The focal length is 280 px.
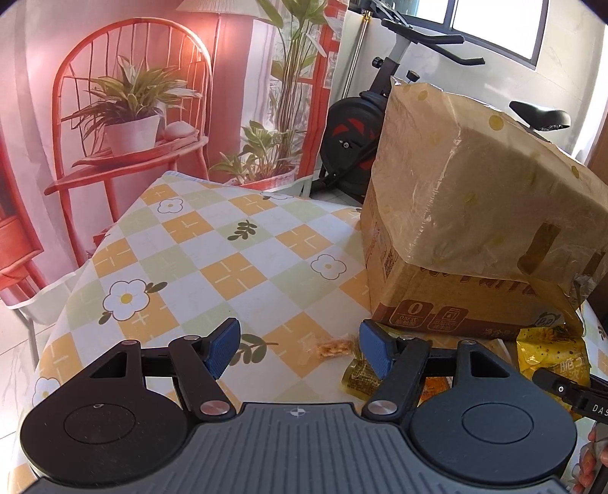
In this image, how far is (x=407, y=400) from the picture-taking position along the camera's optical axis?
0.205 ft

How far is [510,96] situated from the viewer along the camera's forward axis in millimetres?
813

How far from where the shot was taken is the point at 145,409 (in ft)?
0.18

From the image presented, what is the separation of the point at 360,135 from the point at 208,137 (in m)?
0.73

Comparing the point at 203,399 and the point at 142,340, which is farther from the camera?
the point at 142,340

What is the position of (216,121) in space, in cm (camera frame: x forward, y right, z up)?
(70.1, -22.6, 37.6)

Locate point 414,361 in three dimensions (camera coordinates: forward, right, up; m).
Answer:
(0.082, 0.037, -0.034)

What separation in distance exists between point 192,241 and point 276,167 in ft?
2.33

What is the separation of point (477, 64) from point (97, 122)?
1365mm

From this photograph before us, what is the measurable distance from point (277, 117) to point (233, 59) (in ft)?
0.89

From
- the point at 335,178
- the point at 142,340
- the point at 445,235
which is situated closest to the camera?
the point at 445,235

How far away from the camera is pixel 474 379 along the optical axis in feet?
0.21

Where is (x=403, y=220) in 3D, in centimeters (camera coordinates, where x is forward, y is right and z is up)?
(22.5, 8.7, 3.1)

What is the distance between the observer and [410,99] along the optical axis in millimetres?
205

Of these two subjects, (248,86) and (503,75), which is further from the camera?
(503,75)

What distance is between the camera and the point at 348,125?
3.935 ft

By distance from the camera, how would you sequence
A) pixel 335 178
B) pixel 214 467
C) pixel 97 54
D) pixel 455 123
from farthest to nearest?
pixel 335 178, pixel 97 54, pixel 455 123, pixel 214 467

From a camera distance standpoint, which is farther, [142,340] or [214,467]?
[142,340]

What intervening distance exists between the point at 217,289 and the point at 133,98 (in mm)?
526

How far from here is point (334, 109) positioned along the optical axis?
122.1 cm

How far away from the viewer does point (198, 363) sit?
0.08m

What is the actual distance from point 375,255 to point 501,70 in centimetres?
121.7

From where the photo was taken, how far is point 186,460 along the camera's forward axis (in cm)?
4.1
